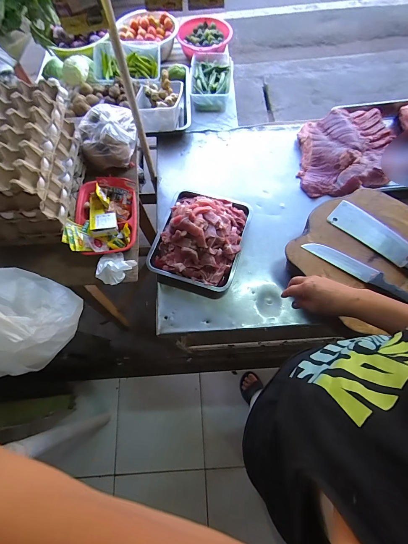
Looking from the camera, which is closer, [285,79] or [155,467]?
[155,467]

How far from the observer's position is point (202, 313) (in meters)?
0.767

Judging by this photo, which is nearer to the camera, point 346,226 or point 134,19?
point 346,226

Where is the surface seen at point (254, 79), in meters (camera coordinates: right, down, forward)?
(0.419, -1.595, 2.243)

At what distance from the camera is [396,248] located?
2.371 ft

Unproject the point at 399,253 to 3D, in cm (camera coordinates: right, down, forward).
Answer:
(51.8, -4.8, 71.7)

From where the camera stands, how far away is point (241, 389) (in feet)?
4.193

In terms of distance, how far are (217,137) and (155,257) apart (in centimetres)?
54.2

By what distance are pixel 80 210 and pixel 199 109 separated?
0.676 meters

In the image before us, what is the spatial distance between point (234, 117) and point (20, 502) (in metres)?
1.183

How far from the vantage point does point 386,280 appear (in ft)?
2.287

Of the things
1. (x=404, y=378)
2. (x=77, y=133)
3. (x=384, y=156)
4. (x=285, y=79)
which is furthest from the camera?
(x=285, y=79)

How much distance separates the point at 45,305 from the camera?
56.9 cm

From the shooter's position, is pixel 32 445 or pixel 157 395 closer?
pixel 32 445

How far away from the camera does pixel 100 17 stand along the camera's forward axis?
514 mm

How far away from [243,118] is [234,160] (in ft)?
4.446

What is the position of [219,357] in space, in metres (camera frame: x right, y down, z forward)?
(0.081, 0.437, 1.385)

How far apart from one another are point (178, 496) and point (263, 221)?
1.118 m

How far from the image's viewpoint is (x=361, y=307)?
46.2 cm

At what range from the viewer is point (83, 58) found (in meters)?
1.005

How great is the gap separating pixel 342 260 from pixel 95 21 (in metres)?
0.758

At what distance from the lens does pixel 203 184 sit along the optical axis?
949 millimetres

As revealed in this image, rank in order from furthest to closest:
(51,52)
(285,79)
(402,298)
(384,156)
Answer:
1. (285,79)
2. (51,52)
3. (384,156)
4. (402,298)
